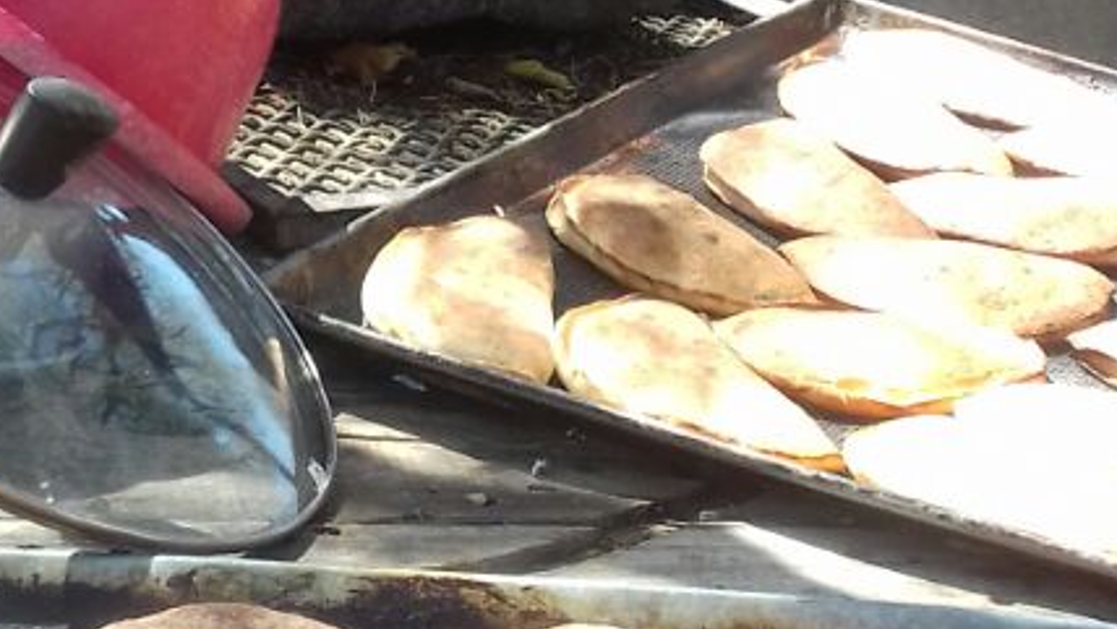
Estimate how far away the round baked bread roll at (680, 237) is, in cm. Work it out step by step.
Edges: (558, 187), (811, 304)
Physical span ≈ 19.2 cm
Span in pixels = √((811 - 558)² + (304 - 187)²) = 279 px
Focal length ≈ 2790 px
Depth = focal length × physical span / span in pixels = 2790 × 19.2 / 279 = 192.0 cm
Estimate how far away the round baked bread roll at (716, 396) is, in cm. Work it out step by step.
Edges: (554, 368), (843, 459)
Physical span ≈ 18.4 cm
Span in pixels = √((843 - 554)² + (459 - 368)²) = 303 px
Depth = focal length × physical span / span in pixels = 2790 × 18.4 / 303 = 169.4 cm
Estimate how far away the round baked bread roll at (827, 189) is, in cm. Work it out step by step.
Edges: (729, 128), (919, 237)
Physical span ≈ 16.2 cm
Span in pixels = √((919 - 729)² + (237 - 128)²) = 219 px
Depth = focal length × physical span / span in pixels = 2790 × 16.2 / 219 = 206.4 cm
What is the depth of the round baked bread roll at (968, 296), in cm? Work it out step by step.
Edges: (787, 257), (1111, 306)
Physical span ≈ 22.6 cm
Span in pixels = √((1111 - 787)² + (306 - 257)²) = 328 px
Depth = focal length × physical span / span in pixels = 2790 × 22.6 / 328 = 192.2 cm
